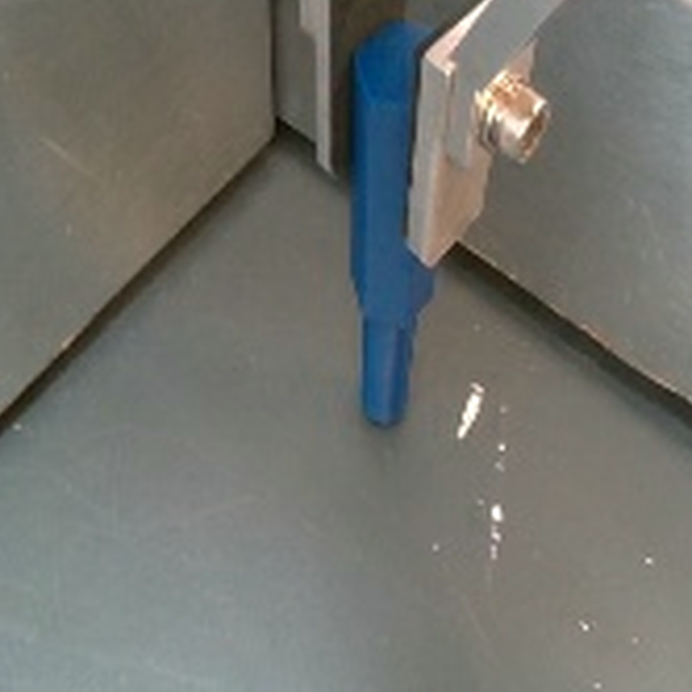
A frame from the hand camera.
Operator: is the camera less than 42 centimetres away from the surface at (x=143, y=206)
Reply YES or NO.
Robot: YES
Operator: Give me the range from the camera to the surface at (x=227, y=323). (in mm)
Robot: 235 millimetres from the camera.
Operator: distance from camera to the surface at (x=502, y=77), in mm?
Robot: It's 112 millimetres away.
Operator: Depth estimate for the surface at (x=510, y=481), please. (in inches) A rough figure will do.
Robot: 8 inches.
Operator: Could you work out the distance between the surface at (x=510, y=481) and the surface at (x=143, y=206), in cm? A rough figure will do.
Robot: Estimated: 15 centimetres.
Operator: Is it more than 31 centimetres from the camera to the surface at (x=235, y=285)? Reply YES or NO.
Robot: NO
